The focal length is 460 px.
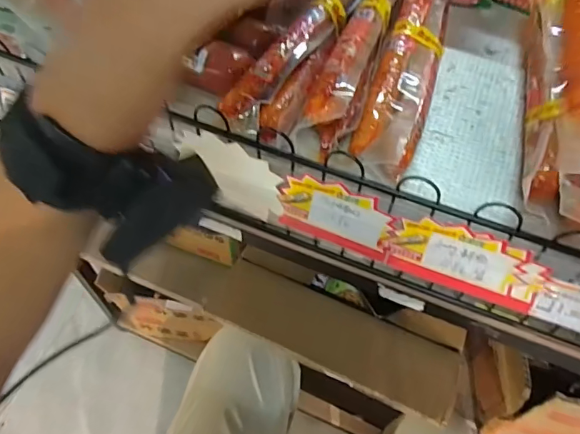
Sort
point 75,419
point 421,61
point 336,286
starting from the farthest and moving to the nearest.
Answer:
point 75,419 → point 336,286 → point 421,61

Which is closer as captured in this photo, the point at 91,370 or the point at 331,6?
the point at 331,6

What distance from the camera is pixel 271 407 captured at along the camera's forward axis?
618 mm

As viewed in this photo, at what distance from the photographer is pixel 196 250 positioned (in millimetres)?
797

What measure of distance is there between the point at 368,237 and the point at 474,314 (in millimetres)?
146

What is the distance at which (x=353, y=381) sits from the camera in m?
0.571

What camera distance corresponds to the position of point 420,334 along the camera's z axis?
63.5 cm

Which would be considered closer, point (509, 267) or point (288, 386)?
point (509, 267)

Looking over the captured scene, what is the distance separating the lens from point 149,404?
3.677ft

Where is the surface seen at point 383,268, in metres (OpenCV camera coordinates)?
(0.094, 0.051, 0.463)

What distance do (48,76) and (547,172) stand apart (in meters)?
0.353

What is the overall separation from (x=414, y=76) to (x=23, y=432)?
126.3cm

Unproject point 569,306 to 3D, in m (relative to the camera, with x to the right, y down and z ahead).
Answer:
(0.215, 0.069, 0.356)

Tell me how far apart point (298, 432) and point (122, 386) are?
437mm

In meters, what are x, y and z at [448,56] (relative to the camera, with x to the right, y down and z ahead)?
(0.177, -0.179, 0.516)

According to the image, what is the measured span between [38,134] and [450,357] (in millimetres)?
578

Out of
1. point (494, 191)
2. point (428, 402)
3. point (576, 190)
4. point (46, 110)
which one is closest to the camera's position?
point (46, 110)

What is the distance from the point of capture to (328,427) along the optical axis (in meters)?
1.120

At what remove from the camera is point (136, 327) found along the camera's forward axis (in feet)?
3.529

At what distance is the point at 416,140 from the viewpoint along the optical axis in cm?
39.6

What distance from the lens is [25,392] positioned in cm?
113.7

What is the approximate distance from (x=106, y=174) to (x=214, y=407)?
0.451m

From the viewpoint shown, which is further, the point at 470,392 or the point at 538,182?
the point at 470,392
